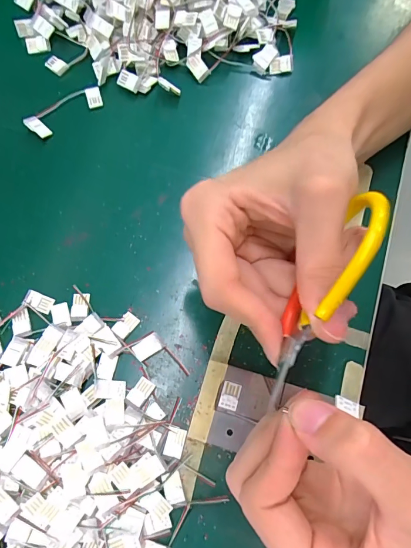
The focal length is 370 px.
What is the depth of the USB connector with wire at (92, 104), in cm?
29.7
